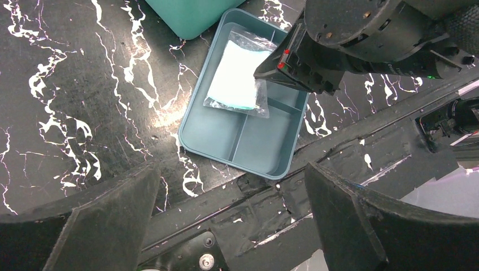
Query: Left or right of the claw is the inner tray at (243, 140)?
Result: Pretty sure it's right.
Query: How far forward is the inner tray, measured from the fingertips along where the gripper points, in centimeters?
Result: About 13.9 cm along the axis.
